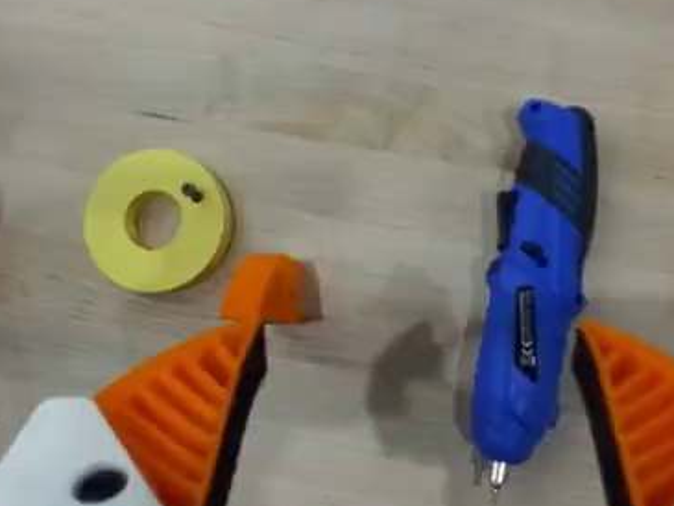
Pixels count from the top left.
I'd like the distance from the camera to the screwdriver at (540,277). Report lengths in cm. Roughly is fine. 36 cm
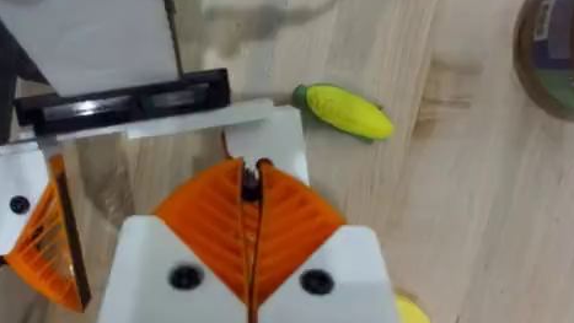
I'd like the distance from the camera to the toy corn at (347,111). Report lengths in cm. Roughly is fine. 38 cm
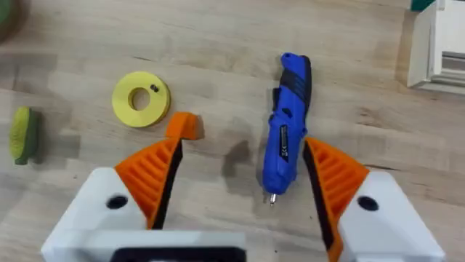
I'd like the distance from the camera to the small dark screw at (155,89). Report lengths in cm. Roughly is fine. 41 cm
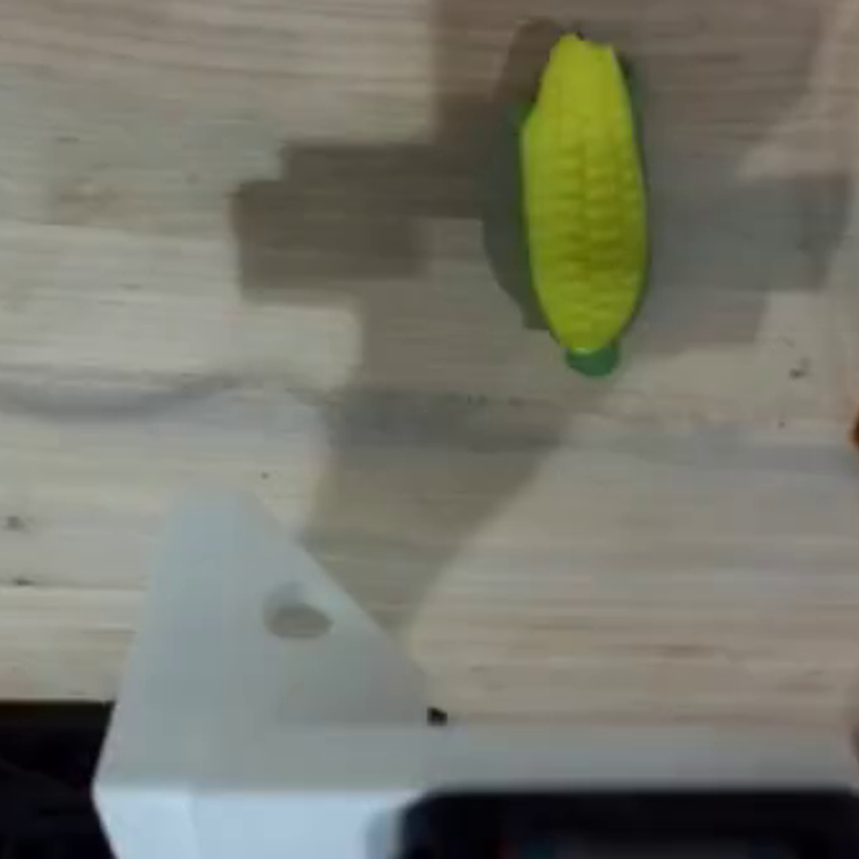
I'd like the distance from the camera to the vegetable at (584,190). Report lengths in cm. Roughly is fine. 24 cm
